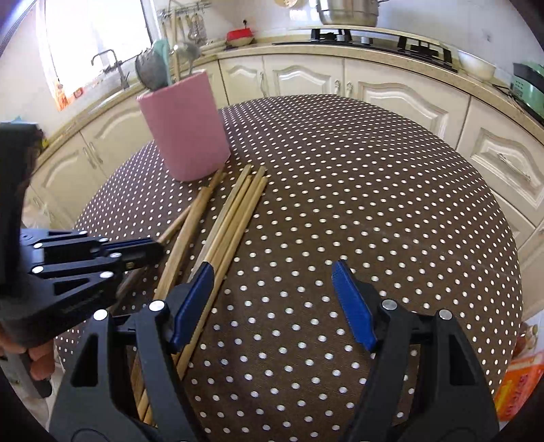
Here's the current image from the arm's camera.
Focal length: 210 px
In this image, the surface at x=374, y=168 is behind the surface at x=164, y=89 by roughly 5.7 centimeters.
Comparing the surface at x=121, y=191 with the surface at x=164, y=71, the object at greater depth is the surface at x=121, y=191.
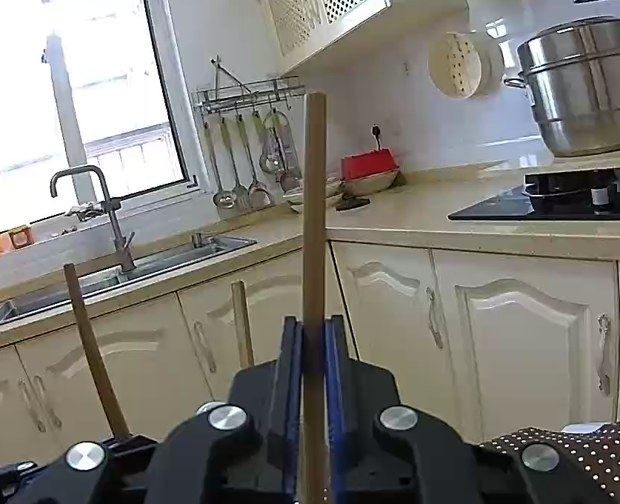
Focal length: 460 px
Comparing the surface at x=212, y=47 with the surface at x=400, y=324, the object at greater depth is the surface at x=212, y=47.
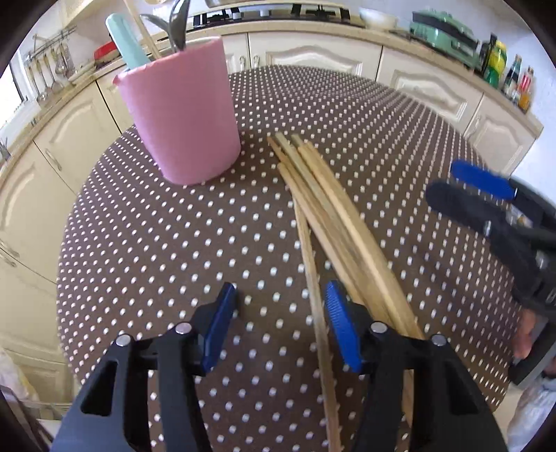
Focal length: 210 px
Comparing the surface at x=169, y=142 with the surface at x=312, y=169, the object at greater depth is the surface at x=312, y=169.
